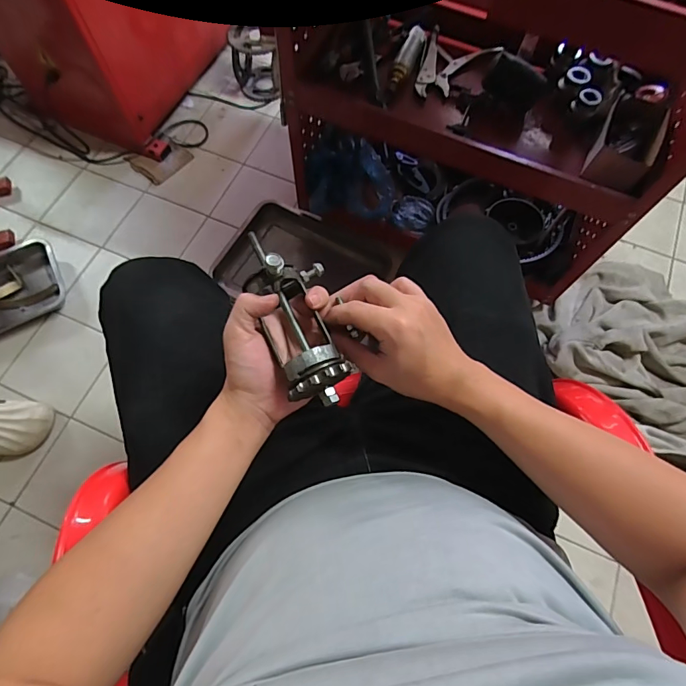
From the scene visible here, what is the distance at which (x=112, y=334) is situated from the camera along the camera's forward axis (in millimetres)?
484

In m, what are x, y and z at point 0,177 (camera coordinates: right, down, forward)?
(-0.894, -0.433, 1.097)

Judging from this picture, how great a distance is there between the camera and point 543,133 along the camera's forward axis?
795mm

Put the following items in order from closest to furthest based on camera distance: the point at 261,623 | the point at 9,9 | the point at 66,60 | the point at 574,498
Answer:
the point at 261,623 → the point at 574,498 → the point at 9,9 → the point at 66,60

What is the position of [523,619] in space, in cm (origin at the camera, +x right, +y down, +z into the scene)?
(10.4, 16.0, 24.3)

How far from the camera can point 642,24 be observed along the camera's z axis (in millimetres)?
633

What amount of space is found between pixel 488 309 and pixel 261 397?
0.850 ft

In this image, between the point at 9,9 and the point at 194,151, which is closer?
the point at 9,9

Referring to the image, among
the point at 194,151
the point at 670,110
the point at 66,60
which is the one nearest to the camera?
the point at 670,110

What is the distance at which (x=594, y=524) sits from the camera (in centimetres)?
31.8

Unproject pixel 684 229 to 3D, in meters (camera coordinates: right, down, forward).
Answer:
(0.876, -0.292, 1.077)

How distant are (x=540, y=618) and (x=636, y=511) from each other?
0.365 ft

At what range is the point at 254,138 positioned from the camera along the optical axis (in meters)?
1.17

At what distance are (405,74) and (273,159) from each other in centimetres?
48.1

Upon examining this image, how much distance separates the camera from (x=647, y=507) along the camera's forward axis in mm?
294

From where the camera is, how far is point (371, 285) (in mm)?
341

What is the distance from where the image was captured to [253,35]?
111.6 cm

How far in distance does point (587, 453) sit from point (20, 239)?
127.3 cm

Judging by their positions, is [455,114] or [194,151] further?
[194,151]

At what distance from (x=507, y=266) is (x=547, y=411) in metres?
0.22

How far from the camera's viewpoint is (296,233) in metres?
1.09

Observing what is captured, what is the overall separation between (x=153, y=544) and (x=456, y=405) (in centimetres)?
24.4

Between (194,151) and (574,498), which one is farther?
(194,151)
